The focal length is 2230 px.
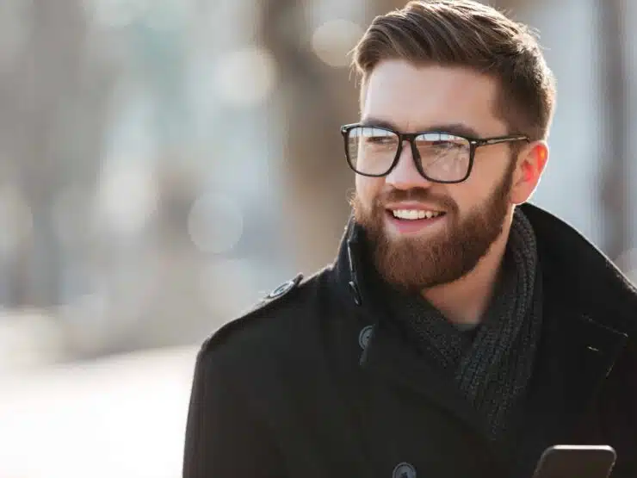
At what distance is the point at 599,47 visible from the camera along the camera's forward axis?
20.6 m

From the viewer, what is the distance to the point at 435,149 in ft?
16.4

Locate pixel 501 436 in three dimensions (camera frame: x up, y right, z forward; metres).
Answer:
(-0.43, 0.40, 4.92)

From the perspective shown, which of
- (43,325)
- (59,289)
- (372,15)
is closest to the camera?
(372,15)

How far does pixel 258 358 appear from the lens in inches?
196

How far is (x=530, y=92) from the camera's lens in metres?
5.50

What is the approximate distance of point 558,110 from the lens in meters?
23.4

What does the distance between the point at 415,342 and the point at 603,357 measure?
471 mm

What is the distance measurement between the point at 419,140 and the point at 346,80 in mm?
11418

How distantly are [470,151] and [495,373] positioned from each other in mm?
508

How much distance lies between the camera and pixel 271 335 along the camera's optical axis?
507cm

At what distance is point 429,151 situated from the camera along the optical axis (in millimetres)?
4996

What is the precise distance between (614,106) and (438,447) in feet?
50.3

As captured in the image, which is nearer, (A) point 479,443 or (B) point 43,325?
(A) point 479,443

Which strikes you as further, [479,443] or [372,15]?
[372,15]

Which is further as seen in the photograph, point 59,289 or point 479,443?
point 59,289

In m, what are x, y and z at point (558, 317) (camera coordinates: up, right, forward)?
(-0.19, 0.58, 5.45)

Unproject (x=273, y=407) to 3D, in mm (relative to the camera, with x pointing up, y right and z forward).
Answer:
(-368, -99, 4873)

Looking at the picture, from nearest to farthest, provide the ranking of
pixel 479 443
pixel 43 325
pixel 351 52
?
pixel 479 443 → pixel 351 52 → pixel 43 325

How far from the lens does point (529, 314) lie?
5420 millimetres

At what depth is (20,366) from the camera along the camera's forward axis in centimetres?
2516

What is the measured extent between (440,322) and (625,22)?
16037mm

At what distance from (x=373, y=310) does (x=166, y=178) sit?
3807cm
